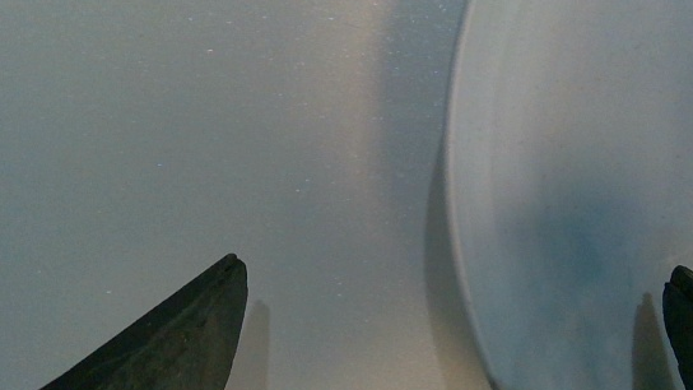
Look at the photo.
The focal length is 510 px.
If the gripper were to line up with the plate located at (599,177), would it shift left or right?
right
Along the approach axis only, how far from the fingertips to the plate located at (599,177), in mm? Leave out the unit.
19
